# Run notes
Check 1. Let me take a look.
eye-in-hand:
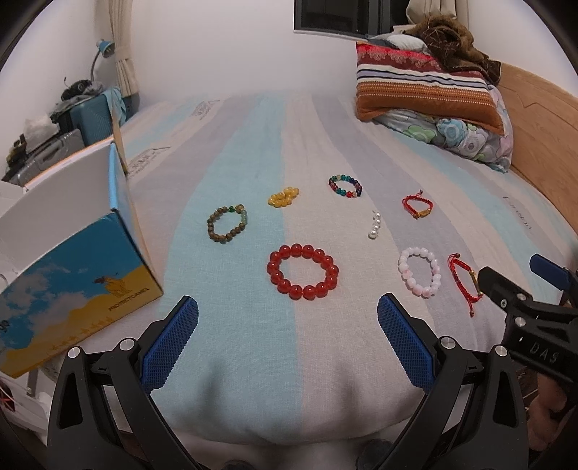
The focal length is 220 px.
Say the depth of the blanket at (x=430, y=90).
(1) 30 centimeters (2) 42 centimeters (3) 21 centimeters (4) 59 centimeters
4

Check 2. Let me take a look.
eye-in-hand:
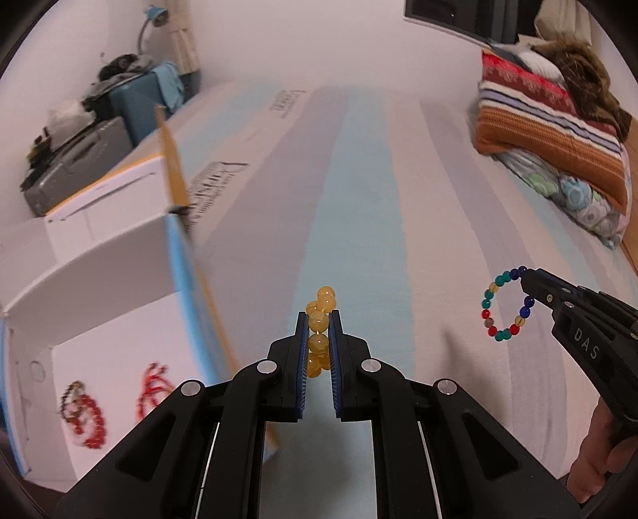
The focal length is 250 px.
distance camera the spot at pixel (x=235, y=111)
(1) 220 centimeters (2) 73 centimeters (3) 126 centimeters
2

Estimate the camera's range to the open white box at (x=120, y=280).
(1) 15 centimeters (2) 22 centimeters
2

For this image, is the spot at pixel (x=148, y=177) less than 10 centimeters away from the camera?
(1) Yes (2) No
2

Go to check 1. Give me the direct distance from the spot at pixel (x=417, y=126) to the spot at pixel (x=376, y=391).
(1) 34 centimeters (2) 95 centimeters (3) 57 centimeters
2

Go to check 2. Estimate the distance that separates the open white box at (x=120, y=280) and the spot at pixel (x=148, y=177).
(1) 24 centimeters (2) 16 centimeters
1

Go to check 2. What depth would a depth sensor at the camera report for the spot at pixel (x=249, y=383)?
6 centimeters

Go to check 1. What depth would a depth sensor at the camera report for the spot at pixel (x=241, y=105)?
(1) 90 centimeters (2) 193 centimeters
1

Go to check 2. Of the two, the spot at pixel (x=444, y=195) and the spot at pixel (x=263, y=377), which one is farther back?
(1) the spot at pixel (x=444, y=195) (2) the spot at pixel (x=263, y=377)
1

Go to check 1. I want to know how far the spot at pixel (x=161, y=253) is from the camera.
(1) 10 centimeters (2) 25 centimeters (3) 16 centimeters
2

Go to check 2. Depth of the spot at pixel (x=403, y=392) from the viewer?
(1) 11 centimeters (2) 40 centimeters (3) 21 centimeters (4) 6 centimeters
4

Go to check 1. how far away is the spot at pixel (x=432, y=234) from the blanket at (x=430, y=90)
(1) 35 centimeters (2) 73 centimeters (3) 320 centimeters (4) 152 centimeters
2

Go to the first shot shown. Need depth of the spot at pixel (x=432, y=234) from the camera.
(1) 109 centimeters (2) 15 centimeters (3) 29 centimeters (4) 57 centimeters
3

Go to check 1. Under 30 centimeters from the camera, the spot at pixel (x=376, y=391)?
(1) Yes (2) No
1

